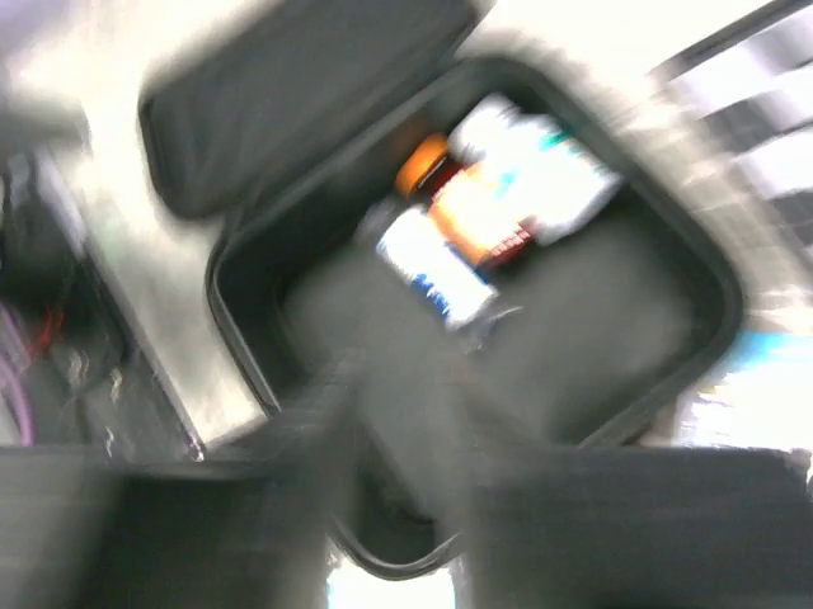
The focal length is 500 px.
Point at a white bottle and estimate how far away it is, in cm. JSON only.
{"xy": [543, 174], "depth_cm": 30.0}
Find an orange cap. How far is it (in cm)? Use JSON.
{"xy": [433, 149], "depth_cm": 31.6}
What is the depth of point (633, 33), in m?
0.35
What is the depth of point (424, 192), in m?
0.34
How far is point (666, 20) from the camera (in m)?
0.35
